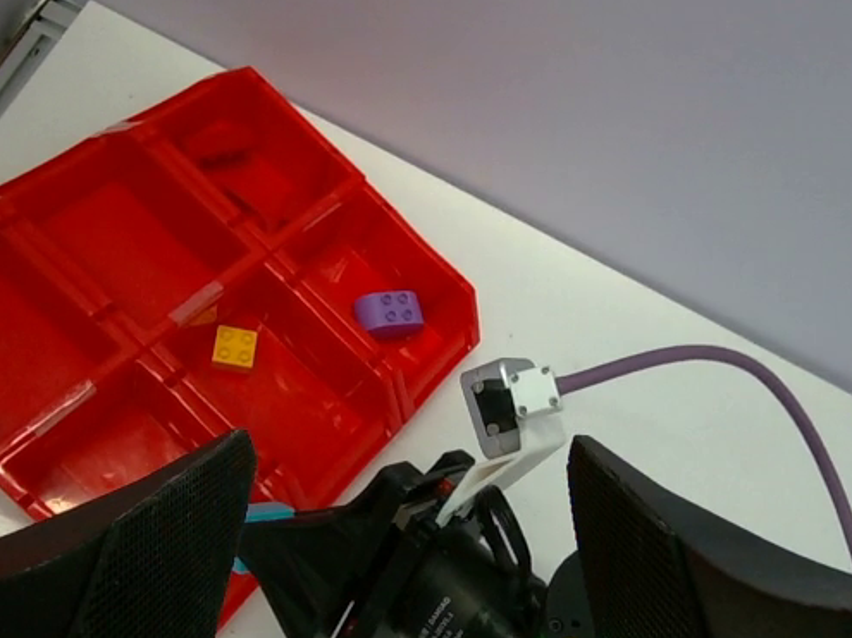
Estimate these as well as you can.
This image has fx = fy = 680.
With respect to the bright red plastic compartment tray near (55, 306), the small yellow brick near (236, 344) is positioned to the right in the frame.
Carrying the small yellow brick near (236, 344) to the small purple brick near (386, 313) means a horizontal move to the right in the frame.
